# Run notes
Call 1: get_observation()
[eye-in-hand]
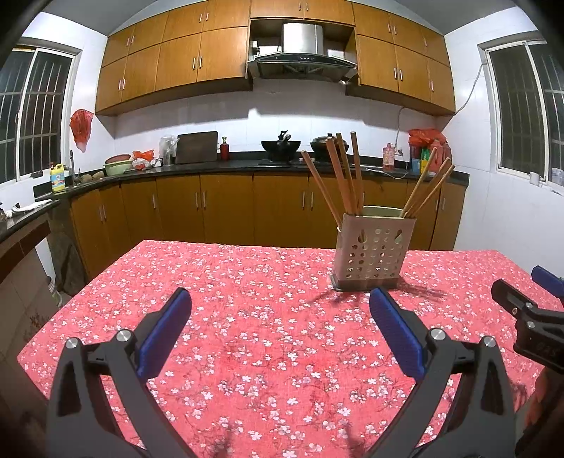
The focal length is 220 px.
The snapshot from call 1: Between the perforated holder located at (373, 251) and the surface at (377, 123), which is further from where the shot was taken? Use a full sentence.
Between the perforated holder located at (373, 251) and the surface at (377, 123), the one that lies farther from the camera is the surface at (377, 123).
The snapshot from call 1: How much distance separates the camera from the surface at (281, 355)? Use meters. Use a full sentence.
From where the picture was taken, the surface at (281, 355) is about 0.24 m away.
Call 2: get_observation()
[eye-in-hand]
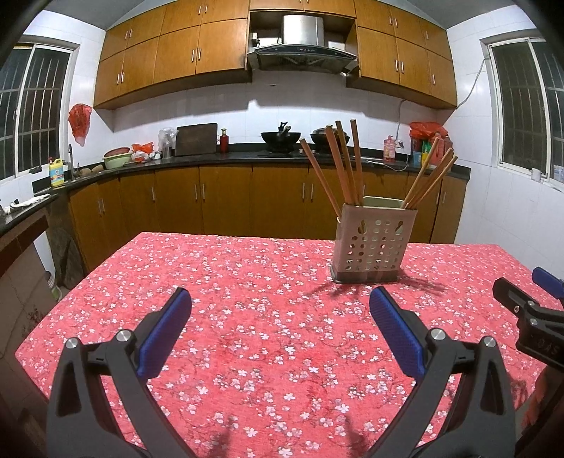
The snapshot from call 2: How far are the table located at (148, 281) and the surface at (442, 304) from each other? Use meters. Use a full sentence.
The surface at (442, 304) lies at a distance from the table located at (148, 281) of about 0.53 m.
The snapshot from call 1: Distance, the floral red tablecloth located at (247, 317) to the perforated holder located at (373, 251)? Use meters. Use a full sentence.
The distance separating the floral red tablecloth located at (247, 317) and the perforated holder located at (373, 251) is roughly 0.23 m.
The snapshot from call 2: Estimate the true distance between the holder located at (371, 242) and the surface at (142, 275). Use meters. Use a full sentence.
Measured in 3D, the distance from the holder located at (371, 242) to the surface at (142, 275) is 0.42 m.
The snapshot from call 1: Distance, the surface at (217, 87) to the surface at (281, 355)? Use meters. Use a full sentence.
In the real scene, the surface at (217, 87) and the surface at (281, 355) are separated by 1.99 m, point to point.
